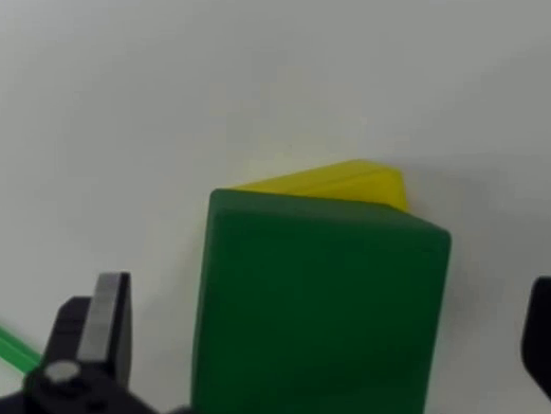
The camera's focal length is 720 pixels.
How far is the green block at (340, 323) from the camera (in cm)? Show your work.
Real span ≈ 5.9 cm
Endpoints: (198, 308), (434, 333)
Span in pixels = √((434 − 198)² + (333 − 308)²) = 237 px
Depth = focal length × real span / span in pixels = 720 × 5.9 / 237 = 17.9 cm
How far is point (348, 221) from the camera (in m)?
0.177
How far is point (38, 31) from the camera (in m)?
0.243
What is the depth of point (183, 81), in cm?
24.4
